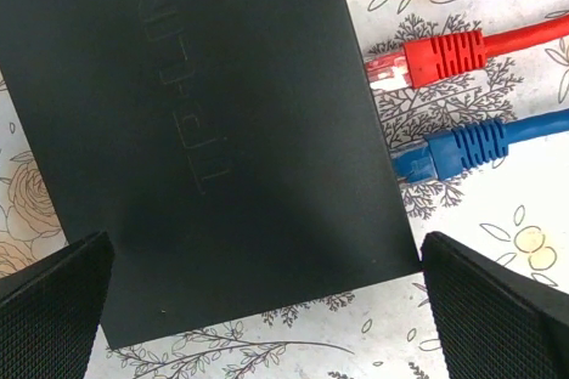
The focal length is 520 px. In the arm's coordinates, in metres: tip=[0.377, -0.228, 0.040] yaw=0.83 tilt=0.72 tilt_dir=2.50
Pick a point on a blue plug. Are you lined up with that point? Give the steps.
Blue plug: at (463, 145)
Where the gripper would land if lowered straight down: (269, 236)
Gap right in the picture: about 0.056 m
Gap up in the picture: about 0.027 m
Picture right, in the arm's axes = (cos(yaw), sin(yaw)) = (cos(0.83), sin(0.83)) = (0.675, 0.738)
Picture up, in the arm's axes = (-sin(yaw), cos(yaw)) = (-0.738, 0.675)
Move = gap right * picture right + gap up * picture up = 0.056 * (0.675, 0.738) + 0.027 * (-0.738, 0.675) = (0.018, 0.060) m
Target = tip + move = (0.377, -0.228) + (0.018, 0.060) = (0.395, -0.168) m
Distance to move = sqrt(0.018^2 + 0.060^2) = 0.063 m
Lined up (within 0.02 m)? 0.063 >= 0.02, so no
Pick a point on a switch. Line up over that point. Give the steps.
Switch: at (172, 81)
Where the gripper would land if lowered straight down: (269, 236)
Gap right in the picture: about -0.027 m
Gap up in the picture: about 0.044 m
Picture right, in the arm's axes = (cos(yaw), sin(yaw)) = (cos(0.83), sin(0.83)) = (0.675, 0.738)
Picture up, in the arm's axes = (-sin(yaw), cos(yaw)) = (-0.738, 0.675)
Move = gap right * picture right + gap up * picture up = -0.027 * (0.675, 0.738) + 0.044 * (-0.738, 0.675) = (-0.051, 0.010) m
Target = tip + move = (0.377, -0.228) + (-0.051, 0.010) = (0.326, -0.218) m
Distance to move = sqrt((-0.051)^2 + 0.010^2) = 0.052 m
Already lined up (within 0.02 m)? 0.052 >= 0.02, so no
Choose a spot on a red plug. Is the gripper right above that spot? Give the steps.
Red plug: at (439, 57)
Where the gripper would land if lowered straight down: (269, 236)
Gap right in the picture: about 0.048 m
Gap up in the picture: about 0.052 m
Picture right, in the arm's axes = (cos(yaw), sin(yaw)) = (cos(0.83), sin(0.83)) = (0.675, 0.738)
Picture up, in the arm's axes = (-sin(yaw), cos(yaw)) = (-0.738, 0.675)
Move = gap right * picture right + gap up * picture up = 0.048 * (0.675, 0.738) + 0.052 * (-0.738, 0.675) = (-0.006, 0.071) m
Target = tip + move = (0.377, -0.228) + (-0.006, 0.071) = (0.371, -0.157) m
Distance to move = sqrt((-0.006)^2 + 0.071^2) = 0.071 m
Lined up (within 0.02 m)? 0.071 >= 0.02, so no
